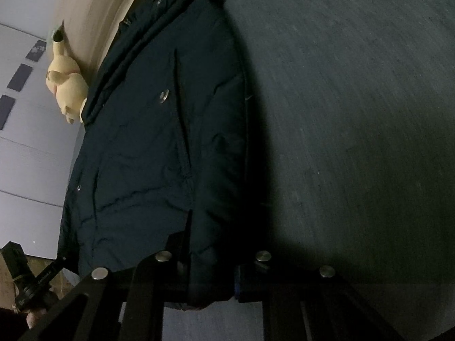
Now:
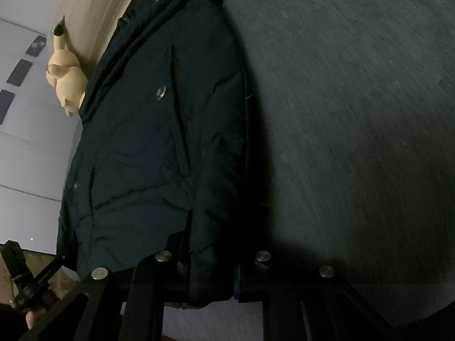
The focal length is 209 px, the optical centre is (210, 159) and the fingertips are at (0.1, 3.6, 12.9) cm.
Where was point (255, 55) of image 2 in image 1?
[256, 57]
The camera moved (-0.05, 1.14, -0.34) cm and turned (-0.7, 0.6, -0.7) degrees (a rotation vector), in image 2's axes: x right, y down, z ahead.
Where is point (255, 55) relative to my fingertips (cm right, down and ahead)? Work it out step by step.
Match in image 1: (256, 57)
Lens distortion: too large to triangulate
Depth ≈ 12.8 cm
Right of the camera ≈ 3.1 cm
Down from the camera ≈ -7.1 cm
From the fingertips = (right, down, depth) - fingertips = (3.1, -7.1, 12.8) - (0.1, 3.6, 12.9) = (3.0, -10.7, -0.1) cm
Would closing now pinch that exact spot? no
